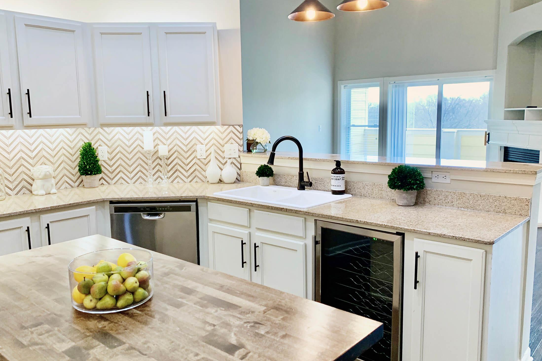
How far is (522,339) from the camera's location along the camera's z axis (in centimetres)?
249

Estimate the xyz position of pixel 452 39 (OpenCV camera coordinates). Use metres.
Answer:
(2.74, -2.13, 6.42)

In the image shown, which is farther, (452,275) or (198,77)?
(198,77)

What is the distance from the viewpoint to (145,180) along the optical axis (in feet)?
12.9

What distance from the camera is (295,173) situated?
344 centimetres

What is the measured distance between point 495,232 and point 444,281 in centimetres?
33

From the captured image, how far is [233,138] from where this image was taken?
3.88m

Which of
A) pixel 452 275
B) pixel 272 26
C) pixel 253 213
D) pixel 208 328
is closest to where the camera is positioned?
pixel 208 328

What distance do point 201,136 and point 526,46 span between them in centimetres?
527

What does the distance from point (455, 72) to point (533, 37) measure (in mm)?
1275

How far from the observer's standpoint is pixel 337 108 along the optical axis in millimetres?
7467

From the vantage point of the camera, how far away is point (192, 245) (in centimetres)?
331

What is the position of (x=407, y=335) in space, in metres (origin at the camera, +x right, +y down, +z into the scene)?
(0.72, 0.82, 2.25)

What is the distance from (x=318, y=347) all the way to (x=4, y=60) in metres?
2.98

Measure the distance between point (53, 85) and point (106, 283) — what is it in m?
2.48

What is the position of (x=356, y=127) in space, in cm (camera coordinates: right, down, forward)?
(153, -94, 763)

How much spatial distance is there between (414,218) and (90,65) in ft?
8.88

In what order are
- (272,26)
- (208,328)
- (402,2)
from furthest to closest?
(402,2)
(272,26)
(208,328)

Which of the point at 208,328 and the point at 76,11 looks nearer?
the point at 208,328

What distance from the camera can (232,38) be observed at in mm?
3727

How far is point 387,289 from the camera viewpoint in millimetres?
2377

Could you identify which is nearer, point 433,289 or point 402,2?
point 433,289

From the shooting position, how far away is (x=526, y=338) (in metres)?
2.53
